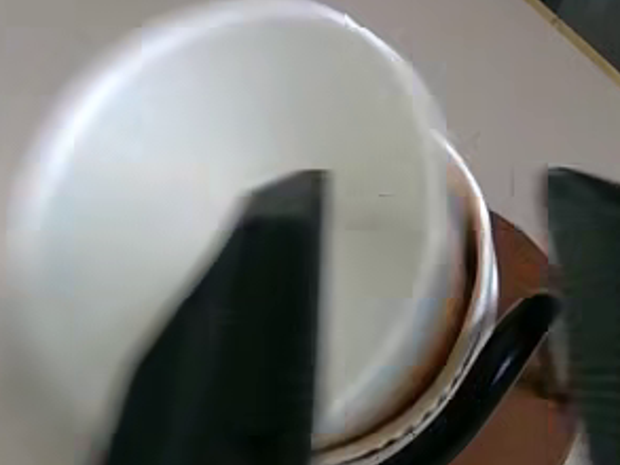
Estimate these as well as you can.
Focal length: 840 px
Determine the distance from the spot at pixel 271,212 to the spot at pixel 276,290. (Unit: m) Digits only. Answer: 0.012
Is the spot at pixel 515,360 set back farther from the camera than the spot at pixel 269,282? Reply YES or NO. Answer: YES
For the spot at pixel 276,290 and the spot at pixel 557,233, whose distance to the camera is larger? Answer: spot at pixel 557,233
Quick one: depth of the spot at pixel 271,212 in m? Digits only. Answer: 0.087
